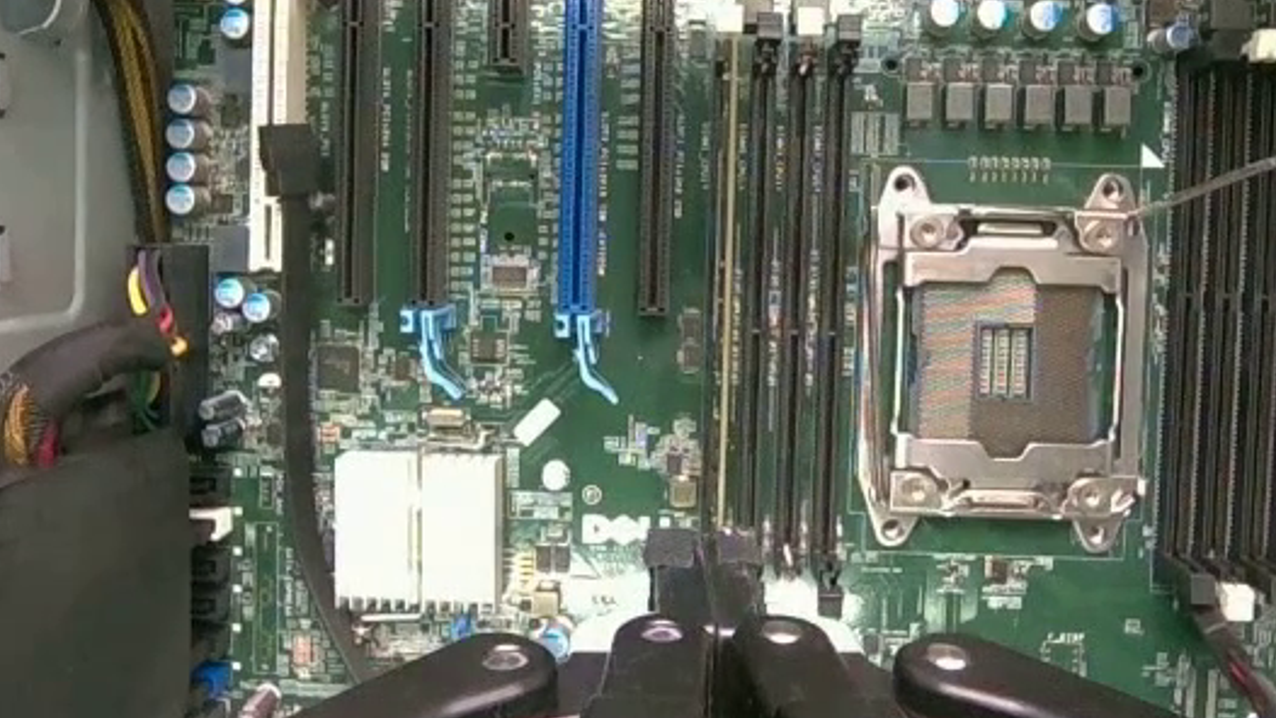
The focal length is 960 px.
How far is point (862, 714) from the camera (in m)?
0.09
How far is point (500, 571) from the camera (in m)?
0.27
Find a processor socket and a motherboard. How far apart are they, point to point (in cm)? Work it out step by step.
Processor socket: at (1003, 316), depth: about 25.7 cm
Motherboard: at (748, 158), depth: about 25.9 cm
Gap in the image plane: about 8.1 cm
Depth gap = 25.9 - 25.7 = 0.2 cm
Distance = sqrt(gap in the image plane^2 + depth gap^2) = sqrt(8.1^2 + 0.2^2) = 8.1 cm
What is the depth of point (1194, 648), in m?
0.26
